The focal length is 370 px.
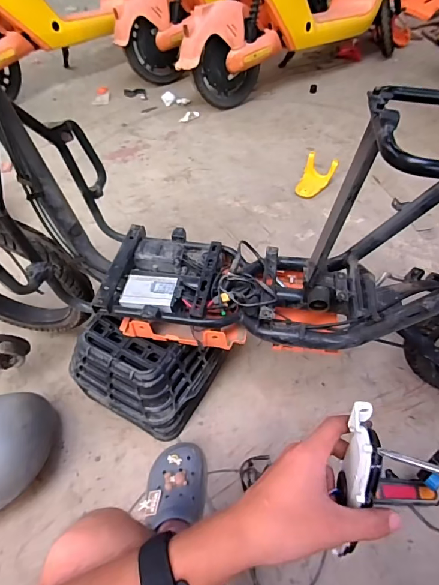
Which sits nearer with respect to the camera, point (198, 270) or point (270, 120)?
point (198, 270)

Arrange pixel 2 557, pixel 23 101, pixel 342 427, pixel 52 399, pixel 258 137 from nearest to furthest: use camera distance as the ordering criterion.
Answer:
pixel 342 427 < pixel 2 557 < pixel 52 399 < pixel 258 137 < pixel 23 101

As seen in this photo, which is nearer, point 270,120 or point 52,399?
point 52,399

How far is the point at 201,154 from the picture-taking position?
5.041 feet

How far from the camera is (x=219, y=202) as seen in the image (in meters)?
1.344

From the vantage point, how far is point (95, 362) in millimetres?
710

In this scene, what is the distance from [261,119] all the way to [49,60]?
144.0cm

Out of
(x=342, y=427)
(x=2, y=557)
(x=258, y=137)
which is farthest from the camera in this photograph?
(x=258, y=137)

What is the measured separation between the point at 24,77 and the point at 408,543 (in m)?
2.592

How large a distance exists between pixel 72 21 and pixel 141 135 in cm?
75.9

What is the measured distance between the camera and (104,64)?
219.7cm

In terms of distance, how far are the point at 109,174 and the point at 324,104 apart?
1.140 metres

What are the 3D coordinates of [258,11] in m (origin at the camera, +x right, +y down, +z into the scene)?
(0.166, -1.203, 1.548)

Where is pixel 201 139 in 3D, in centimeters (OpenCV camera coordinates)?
(-7.7, -67.4, 160.9)

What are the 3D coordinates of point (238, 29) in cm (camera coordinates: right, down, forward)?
(7.9, -110.0, 151.9)

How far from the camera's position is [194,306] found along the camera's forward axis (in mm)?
680

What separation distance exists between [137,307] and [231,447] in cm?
37.6

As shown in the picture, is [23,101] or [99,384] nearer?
[99,384]

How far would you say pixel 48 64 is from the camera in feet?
7.159

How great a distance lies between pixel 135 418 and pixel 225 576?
0.515 metres

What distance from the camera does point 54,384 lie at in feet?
3.003

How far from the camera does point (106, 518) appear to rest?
35.6 centimetres

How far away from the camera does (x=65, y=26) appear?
1.812 metres
